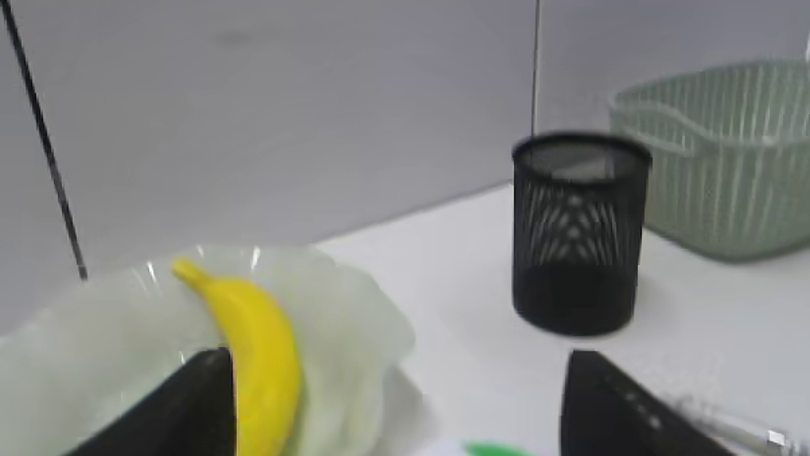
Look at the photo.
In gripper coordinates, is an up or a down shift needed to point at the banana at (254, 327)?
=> Down.
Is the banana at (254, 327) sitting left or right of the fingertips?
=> Left.
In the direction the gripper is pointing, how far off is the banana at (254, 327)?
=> Approx. 22.4 cm.
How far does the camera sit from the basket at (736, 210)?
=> Approx. 45.0 cm.
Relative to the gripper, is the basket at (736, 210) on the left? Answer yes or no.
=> No.
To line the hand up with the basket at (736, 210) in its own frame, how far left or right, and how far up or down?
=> Right 23.6 cm; down 8.1 cm.
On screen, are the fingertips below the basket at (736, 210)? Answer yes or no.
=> Yes.
